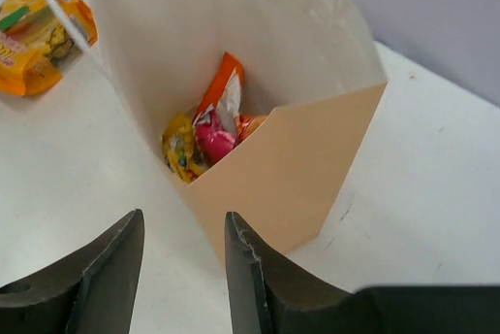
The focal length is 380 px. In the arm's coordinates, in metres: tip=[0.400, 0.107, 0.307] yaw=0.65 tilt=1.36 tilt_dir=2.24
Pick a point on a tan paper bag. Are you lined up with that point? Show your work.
Tan paper bag: pixel (176, 3)
Going straight down, the gripper lands at: (225, 316)
Gap right in the picture ≈ -0.024 m
Gap up in the picture ≈ 0.228 m
Picture right, in the arm's axes = (cos(yaw), sin(yaw)) = (cos(0.65), sin(0.65)) = (0.796, 0.605)
Picture up, in the arm's axes = (-sin(yaw), cos(yaw)) = (-0.605, 0.796)
Move = gap right · picture right + gap up · picture up = -0.024 · (0.796, 0.605) + 0.228 · (-0.605, 0.796) = (-0.157, 0.167) m
Target = tip + move = (0.400, 0.107) + (-0.157, 0.167) = (0.243, 0.274) m
Length of the move = √((-0.157)² + 0.167²) = 0.229 m
Lined up (within 0.02 m)? 0.229 ≥ 0.02, so no
